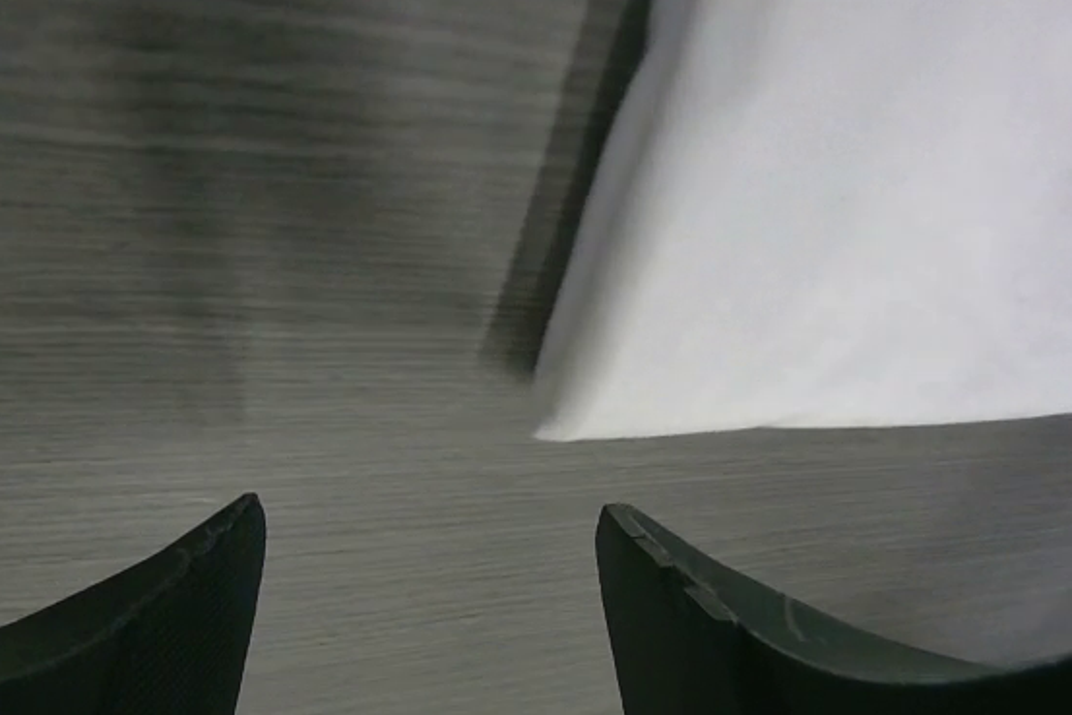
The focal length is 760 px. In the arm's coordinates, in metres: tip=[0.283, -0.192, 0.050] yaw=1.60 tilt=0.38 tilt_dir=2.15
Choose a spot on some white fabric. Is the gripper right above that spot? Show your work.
White fabric: pixel (824, 239)
Where the gripper would land: (391, 410)
Gap right in the image ≈ 0.087 m
Gap up in the image ≈ 0.039 m
Image right, in the arm's axes = (cos(yaw), sin(yaw)) = (cos(1.60), sin(1.60)) = (-0.029, 1.000)
Image up, in the arm's axes = (-sin(yaw), cos(yaw)) = (-1.000, -0.029)
Move = gap right × image right + gap up × image up = 0.087 × (-0.029, 1.000) + 0.039 × (-1.000, -0.029) = (-0.042, 0.086) m
Target = tip + move = (0.283, -0.192) + (-0.042, 0.086) = (0.241, -0.106) m
Length of the move = √((-0.042)² + 0.086²) = 0.096 m
Lined up (within 0.02 m)? 0.096 ≥ 0.02, so no
